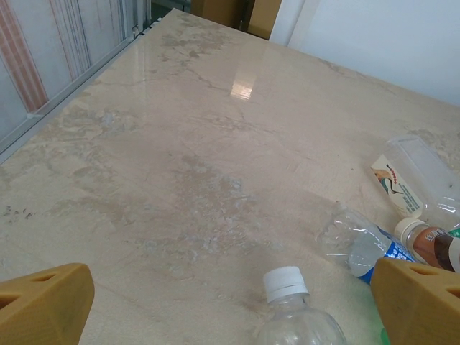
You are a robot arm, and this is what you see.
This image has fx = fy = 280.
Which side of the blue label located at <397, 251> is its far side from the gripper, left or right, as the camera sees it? Right
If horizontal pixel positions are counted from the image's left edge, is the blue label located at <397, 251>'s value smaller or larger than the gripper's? Larger
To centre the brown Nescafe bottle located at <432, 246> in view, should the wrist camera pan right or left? Right
